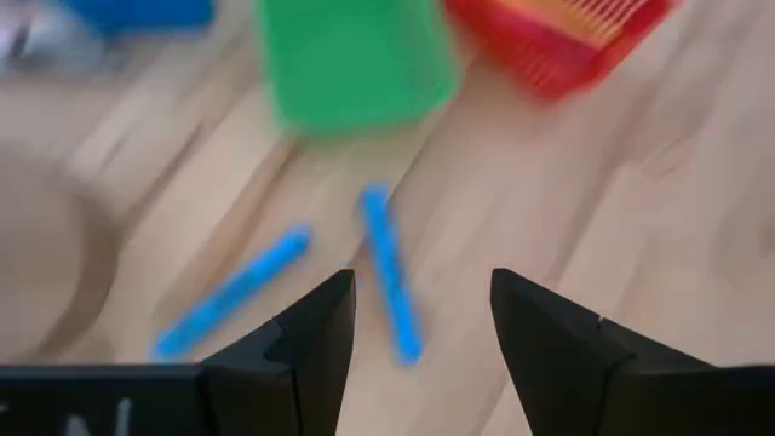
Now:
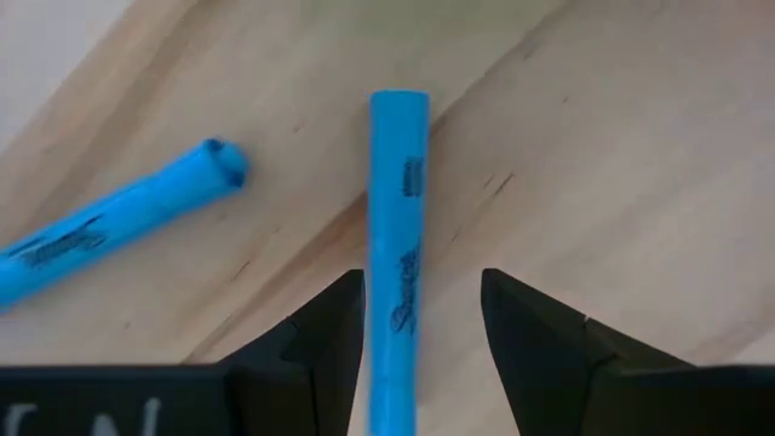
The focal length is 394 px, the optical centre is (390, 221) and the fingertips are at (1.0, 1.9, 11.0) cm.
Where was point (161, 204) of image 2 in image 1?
[273, 262]
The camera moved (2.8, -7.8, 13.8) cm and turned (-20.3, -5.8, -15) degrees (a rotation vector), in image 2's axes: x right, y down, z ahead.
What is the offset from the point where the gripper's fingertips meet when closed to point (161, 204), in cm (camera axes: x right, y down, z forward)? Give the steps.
In image 1: (273, 262)
Lens distortion: small
Corrected for the turn = (273, 262) rotated by (20.3, 5.8, 15) degrees = (323, 95)
Shift in x = 323 − 161 = 162 px
Pixels from centre = 323 − 390 = -67 px
Depth = (focal length × move right − pixels from centre × move ahead) / shift = (394 × 2.8 − (-67) × 13.8) / 162 = (1103.2 − (-924.6)) / 162 = 2027.8 / 162 = 12.5 cm
Right of the camera = (x − centre x) × depth / focal length = (161 − 390) × 12.5 / 394 = -7.3 cm
Down from the camera = (y − centre y) × depth / focal length = (204 − 221) × 12.5 / 394 = -0.5 cm
Offset = (right, down, depth) − fingertips = (-7.3, -0.5, 12.5) − (1.0, 1.9, 11.0) = (-8.3, -2.4, 1.5) cm
Would closing now pinch that exact spot? no
